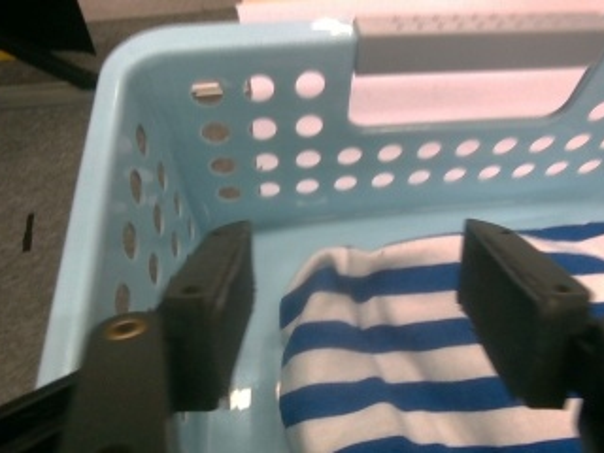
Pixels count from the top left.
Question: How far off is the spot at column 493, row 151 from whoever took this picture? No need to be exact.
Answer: 15cm

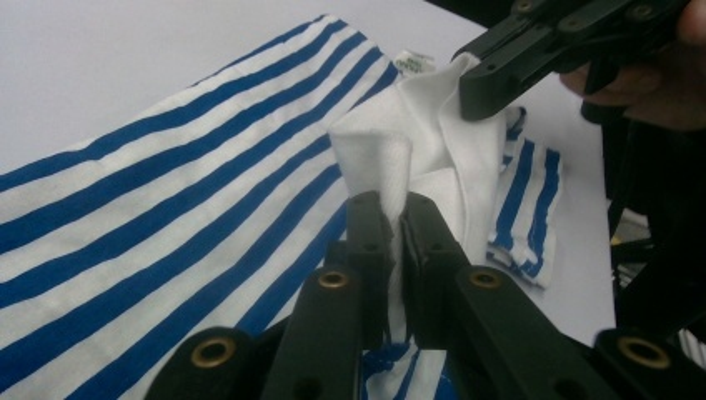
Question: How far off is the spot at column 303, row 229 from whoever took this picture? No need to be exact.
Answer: 16cm

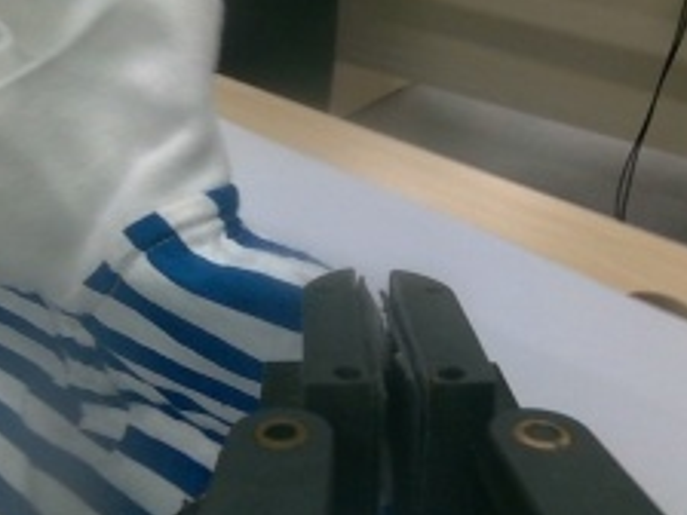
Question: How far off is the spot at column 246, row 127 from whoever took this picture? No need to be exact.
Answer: 60cm

